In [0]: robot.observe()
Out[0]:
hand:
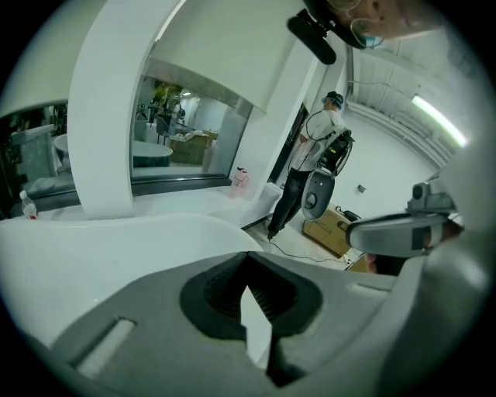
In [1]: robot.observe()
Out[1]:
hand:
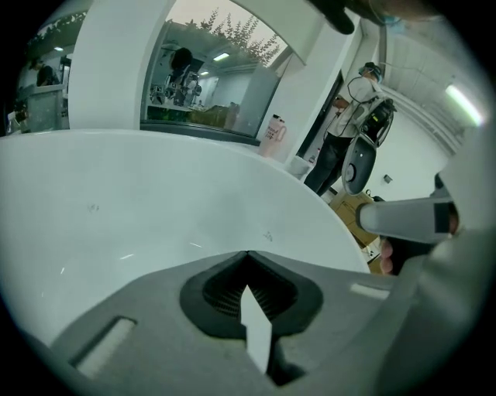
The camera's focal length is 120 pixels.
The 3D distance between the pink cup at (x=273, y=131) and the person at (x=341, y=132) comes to 2 feet.
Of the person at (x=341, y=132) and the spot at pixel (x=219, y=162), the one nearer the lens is the spot at pixel (x=219, y=162).
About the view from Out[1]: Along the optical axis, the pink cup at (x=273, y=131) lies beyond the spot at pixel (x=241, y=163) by 1 foot.
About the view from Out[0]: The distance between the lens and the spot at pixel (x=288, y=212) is 4 feet.
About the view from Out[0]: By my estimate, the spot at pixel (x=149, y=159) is 2 feet from the camera.
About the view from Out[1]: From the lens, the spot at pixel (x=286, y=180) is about 1 foot away.
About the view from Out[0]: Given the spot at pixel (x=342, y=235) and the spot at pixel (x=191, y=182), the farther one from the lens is the spot at pixel (x=342, y=235).
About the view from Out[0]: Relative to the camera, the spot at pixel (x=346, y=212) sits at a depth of 4 feet.
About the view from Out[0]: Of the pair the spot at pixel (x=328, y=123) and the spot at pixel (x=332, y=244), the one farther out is the spot at pixel (x=332, y=244).
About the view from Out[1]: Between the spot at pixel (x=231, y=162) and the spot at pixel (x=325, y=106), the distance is 5 feet.
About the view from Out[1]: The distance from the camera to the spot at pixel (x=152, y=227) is 1 foot.
